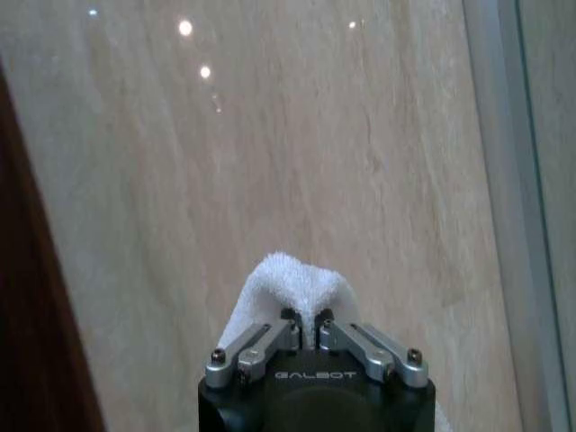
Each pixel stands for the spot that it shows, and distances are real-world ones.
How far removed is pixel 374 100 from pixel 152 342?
319 millimetres

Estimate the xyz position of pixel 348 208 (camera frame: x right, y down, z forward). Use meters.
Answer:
(0.065, -0.010, 0.332)

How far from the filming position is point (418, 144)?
333mm

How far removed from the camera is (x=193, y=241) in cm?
31.9

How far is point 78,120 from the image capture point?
0.980ft

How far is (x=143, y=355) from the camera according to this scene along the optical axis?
12.69 inches

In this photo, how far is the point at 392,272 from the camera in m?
0.342

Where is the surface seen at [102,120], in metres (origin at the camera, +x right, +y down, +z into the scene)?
(-0.197, -0.078, 0.301)

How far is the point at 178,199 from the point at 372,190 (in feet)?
0.704

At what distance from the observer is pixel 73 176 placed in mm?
302

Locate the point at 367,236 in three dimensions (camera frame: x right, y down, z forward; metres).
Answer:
(0.088, 0.014, 0.336)

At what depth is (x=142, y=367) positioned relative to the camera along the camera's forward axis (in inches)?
12.73

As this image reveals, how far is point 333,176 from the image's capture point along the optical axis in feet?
1.075

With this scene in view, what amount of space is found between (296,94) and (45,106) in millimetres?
258

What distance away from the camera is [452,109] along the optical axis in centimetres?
33.1

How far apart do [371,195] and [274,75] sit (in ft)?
0.480

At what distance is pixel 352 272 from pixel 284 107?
0.158 metres

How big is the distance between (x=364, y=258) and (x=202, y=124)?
0.212 meters
